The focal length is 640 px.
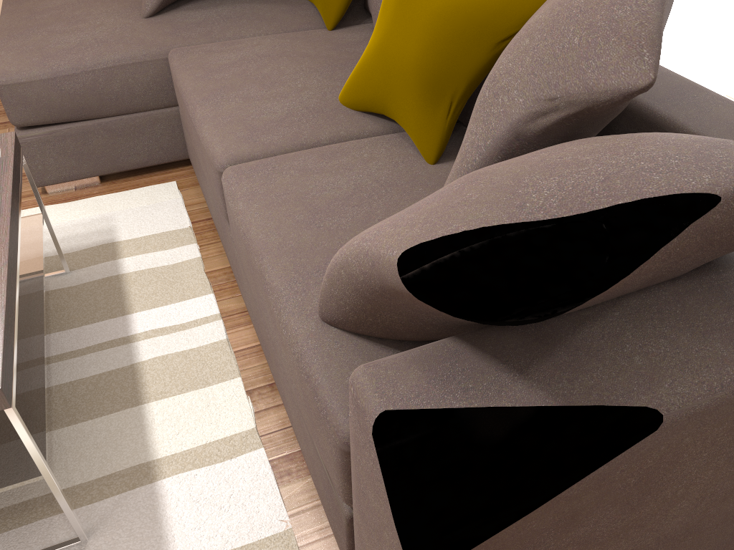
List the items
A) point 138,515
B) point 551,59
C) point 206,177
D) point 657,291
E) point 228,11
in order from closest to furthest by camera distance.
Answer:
1. point 657,291
2. point 551,59
3. point 138,515
4. point 206,177
5. point 228,11

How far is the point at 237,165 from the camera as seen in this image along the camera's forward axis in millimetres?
1799

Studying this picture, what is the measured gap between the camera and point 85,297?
2195 mm

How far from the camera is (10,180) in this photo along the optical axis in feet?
5.67

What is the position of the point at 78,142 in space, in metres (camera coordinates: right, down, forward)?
(-1.19, -0.55, 2.61)

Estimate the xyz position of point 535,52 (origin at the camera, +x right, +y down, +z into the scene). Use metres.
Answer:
(0.34, -0.44, 1.27)

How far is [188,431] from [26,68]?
5.24 ft

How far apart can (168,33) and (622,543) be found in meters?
2.45

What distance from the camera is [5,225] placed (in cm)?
156

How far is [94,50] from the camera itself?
2495 mm

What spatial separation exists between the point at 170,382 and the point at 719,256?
1.49 m

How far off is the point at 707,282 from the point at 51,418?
1678 mm

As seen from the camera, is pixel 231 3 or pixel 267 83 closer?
pixel 267 83

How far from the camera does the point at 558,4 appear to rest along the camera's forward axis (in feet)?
4.30

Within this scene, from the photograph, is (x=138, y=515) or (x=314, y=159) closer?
(x=138, y=515)

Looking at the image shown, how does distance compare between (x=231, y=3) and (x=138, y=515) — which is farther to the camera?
(x=231, y=3)

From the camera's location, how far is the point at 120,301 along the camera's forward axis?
2178 mm

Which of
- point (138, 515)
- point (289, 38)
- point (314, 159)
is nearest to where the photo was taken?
point (138, 515)

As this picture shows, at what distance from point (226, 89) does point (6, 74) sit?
0.91 meters

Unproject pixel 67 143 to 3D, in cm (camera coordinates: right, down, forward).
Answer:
(-123, -54, 260)

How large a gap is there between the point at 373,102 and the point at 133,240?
112 centimetres

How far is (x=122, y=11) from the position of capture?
2764 millimetres

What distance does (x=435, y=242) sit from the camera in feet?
4.53
